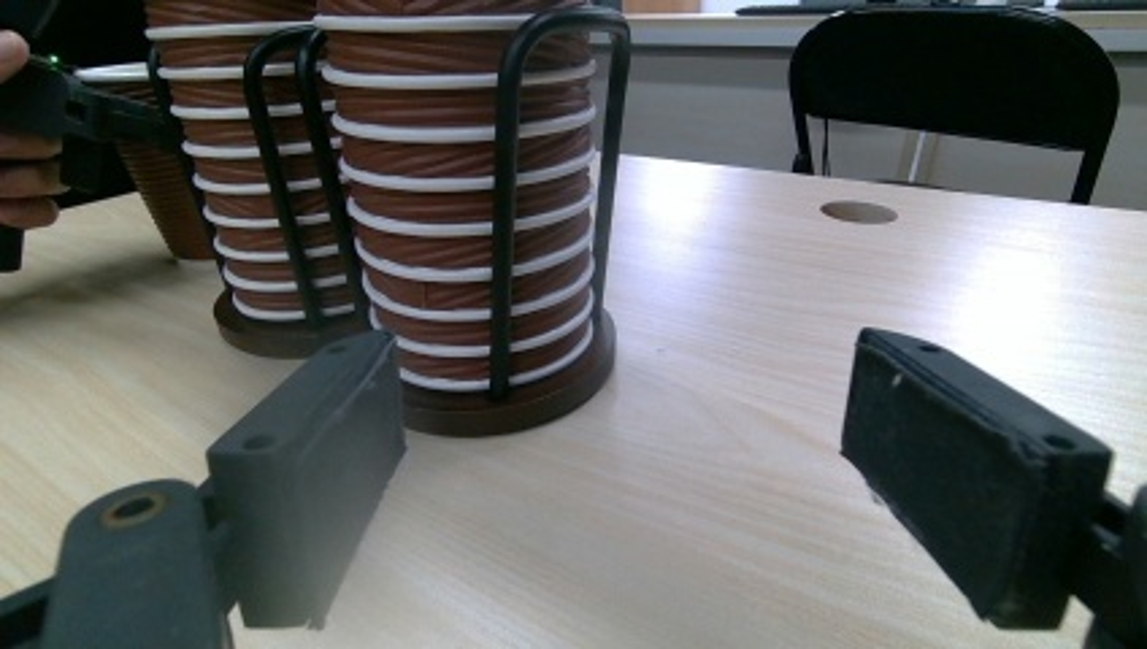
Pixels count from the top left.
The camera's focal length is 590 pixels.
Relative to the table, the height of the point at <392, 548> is 0.0 cm.
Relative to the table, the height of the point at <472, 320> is 4.3 cm.
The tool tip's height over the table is 7.5 cm.
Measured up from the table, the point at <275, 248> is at 4.8 cm.
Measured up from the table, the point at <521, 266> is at 6.0 cm.
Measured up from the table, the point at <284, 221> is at 6.1 cm.
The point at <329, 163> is 8.7 cm above the table.
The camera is 13.5 cm above the table.
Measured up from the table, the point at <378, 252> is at 6.3 cm.
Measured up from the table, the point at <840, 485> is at 0.0 cm.
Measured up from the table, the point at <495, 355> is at 3.1 cm.
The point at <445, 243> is 6.9 cm above the table.
